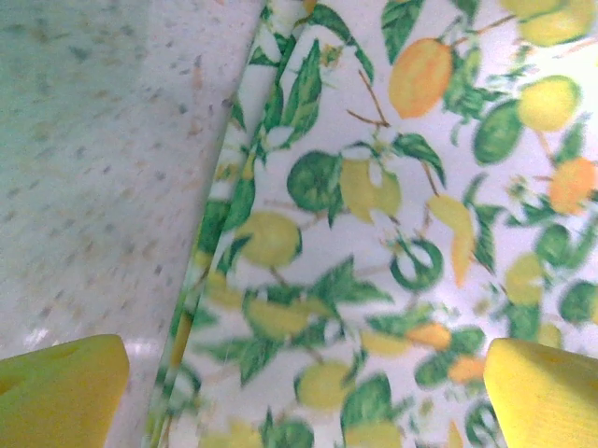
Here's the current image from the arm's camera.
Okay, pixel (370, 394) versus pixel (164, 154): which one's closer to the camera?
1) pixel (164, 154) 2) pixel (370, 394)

1

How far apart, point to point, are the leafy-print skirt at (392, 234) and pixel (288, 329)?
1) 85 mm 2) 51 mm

2

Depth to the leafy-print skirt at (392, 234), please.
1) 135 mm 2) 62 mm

1

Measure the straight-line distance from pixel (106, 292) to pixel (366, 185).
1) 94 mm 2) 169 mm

1

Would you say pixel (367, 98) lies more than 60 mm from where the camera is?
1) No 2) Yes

2

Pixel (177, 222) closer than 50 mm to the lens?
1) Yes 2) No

2

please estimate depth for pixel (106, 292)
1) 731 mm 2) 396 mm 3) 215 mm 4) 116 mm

4

